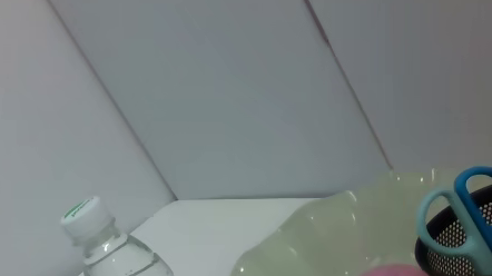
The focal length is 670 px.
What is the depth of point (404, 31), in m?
0.516
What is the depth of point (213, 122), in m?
0.782
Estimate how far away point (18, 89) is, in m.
0.883
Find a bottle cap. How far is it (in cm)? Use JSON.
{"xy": [88, 216], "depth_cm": 43.3}
